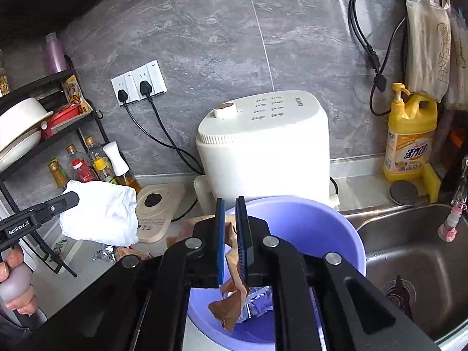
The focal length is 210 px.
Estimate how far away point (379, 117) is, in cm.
38.2
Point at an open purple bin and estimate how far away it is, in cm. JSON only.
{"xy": [327, 215], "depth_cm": 20.8}
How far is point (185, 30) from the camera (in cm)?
40.3
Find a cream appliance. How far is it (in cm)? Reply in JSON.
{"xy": [260, 151], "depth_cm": 24.4}
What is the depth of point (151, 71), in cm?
46.0
